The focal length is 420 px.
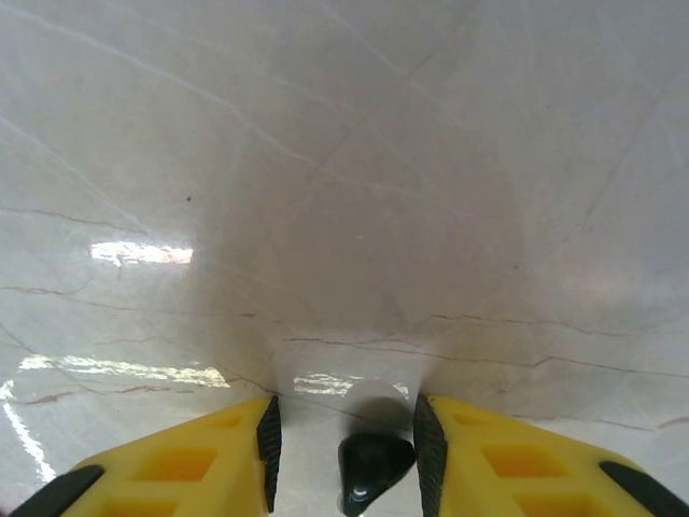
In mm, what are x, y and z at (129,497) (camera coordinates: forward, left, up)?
(56, 28, -32)

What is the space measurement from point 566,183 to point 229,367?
0.230 ft

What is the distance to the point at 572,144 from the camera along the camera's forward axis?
2.38 inches

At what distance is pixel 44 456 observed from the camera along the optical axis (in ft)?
0.349

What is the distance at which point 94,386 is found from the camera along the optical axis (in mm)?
92

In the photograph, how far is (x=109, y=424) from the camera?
9.9 centimetres

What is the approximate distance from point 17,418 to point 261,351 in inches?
2.56

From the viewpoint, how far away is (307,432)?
9.7cm

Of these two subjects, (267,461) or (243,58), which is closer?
(243,58)

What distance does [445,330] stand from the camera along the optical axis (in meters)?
0.079

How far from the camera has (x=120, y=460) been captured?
0.064 metres

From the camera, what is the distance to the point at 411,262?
0.236 ft

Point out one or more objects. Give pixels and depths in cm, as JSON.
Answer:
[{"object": "shiny black earbud", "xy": [375, 471], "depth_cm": 8.9}]

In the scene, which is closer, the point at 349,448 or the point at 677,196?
the point at 677,196

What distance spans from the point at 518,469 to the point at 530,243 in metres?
0.037

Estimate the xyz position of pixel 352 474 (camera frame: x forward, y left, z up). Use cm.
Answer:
(9.0, -0.3, -4.6)

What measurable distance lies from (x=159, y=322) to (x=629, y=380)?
0.308 ft
